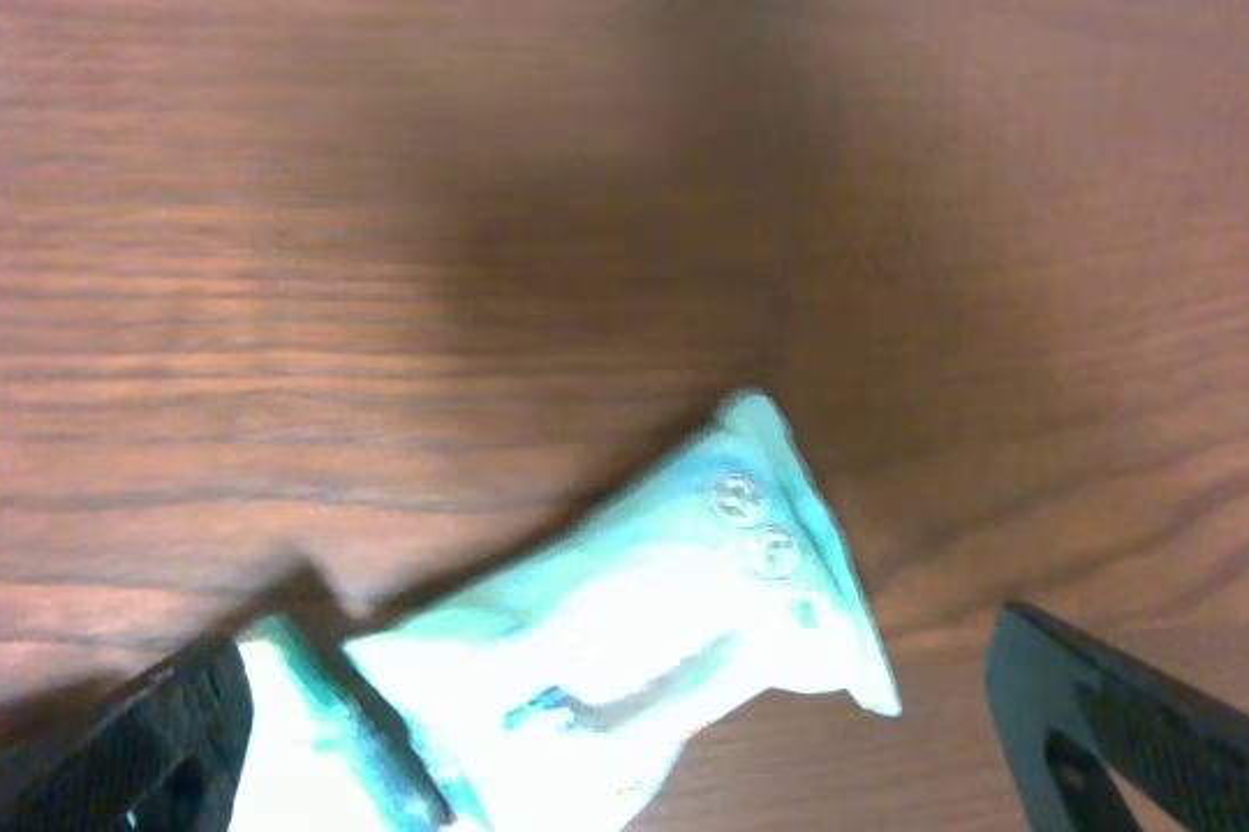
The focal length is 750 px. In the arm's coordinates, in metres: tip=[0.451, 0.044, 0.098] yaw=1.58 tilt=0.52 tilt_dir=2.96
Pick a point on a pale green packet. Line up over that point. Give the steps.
Pale green packet: at (685, 608)
Where the gripper would land: (564, 594)
Offset right in the image ~ 0.027 m
Offset up in the image ~ -0.003 m
Image right, in the arm's axes = (cos(yaw), sin(yaw)) = (cos(1.58), sin(1.58)) = (-0.009, 1.000)
Image up, in the arm's axes = (-sin(yaw), cos(yaw)) = (-1.000, -0.009)
Move = offset right * image right + offset up * image up = 0.027 * (-0.009, 1.000) + (-0.003) * (-1.000, -0.009) = (0.003, 0.027) m
New position = tip + move = (0.451, 0.044) + (0.003, 0.027) = (0.454, 0.071) m
Distance to move = sqrt(0.003**2 + 0.027**2) = 0.027 m
Already lined up (within 0.02 m)? 0.027 >= 0.02, so no
